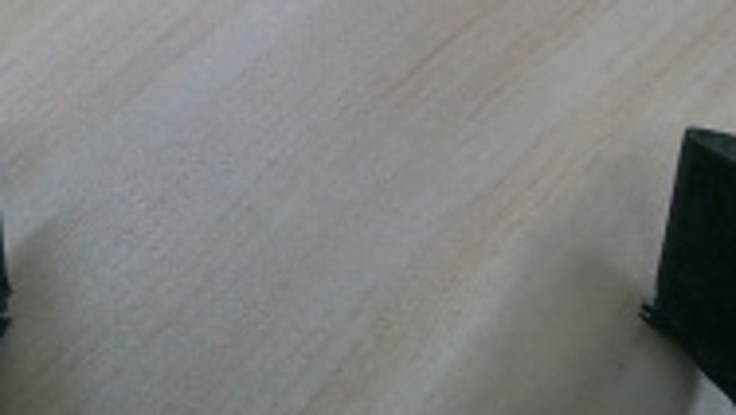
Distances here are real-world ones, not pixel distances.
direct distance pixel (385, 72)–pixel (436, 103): 0.8 centimeters.
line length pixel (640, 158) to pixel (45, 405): 8.2 centimeters.
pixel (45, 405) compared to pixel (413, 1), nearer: Pixel (45, 405).
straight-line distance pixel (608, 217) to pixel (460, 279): 2.2 centimeters.
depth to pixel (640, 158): 11.9 centimeters.
